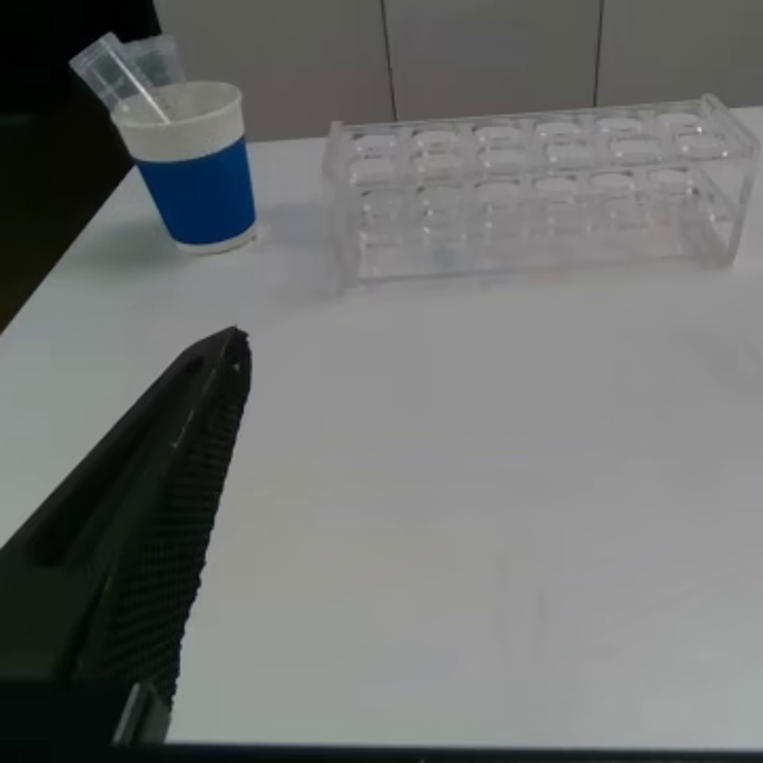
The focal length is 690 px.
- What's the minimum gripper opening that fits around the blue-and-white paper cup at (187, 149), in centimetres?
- Something like 6.2 cm.
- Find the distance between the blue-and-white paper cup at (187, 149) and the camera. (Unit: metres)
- 0.404 m or so.
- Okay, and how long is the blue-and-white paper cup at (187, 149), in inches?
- Roughly 4.1 in at its longest.
